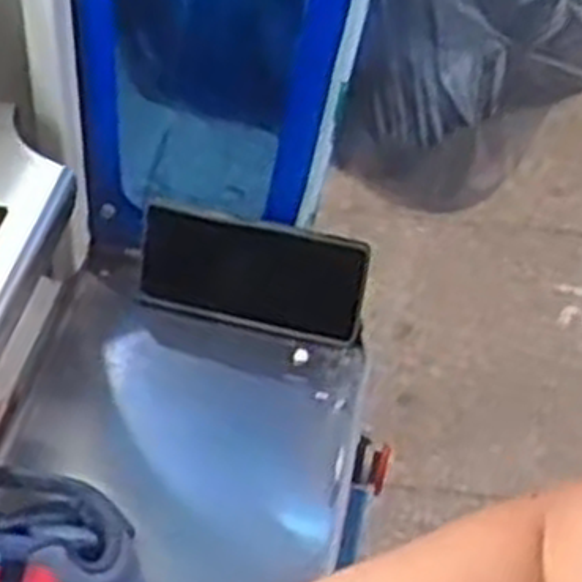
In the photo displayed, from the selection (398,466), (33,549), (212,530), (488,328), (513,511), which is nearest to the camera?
(513,511)

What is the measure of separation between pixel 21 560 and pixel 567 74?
1.433 feet

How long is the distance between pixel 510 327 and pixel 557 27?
131.8cm

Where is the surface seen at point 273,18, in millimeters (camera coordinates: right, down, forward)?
(-12, -193, 827)

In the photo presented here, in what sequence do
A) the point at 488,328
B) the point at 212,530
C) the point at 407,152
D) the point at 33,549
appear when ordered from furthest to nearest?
the point at 488,328, the point at 212,530, the point at 407,152, the point at 33,549

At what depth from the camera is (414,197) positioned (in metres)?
0.841

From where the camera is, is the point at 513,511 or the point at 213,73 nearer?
the point at 513,511

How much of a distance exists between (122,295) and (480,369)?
3.565ft

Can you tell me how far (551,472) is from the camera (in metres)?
1.808

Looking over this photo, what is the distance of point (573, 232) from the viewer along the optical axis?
212.6cm

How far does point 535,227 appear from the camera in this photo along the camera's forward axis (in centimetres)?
212.0

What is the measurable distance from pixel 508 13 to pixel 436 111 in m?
0.096

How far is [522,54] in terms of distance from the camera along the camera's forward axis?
71.0cm

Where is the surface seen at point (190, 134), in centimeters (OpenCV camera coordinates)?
(-7.2, -11.1, 83.4)

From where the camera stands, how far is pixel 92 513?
0.597m

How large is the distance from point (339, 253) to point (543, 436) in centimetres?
108.0

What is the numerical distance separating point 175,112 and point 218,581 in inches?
20.87

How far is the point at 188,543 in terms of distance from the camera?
3.707 ft

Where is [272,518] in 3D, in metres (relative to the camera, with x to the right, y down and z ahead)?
(-0.018, 0.213, 1.109)

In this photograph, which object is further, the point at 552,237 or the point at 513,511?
the point at 552,237

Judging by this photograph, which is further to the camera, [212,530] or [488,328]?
[488,328]

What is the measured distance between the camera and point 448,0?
724mm

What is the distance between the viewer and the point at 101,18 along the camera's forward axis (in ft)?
2.616
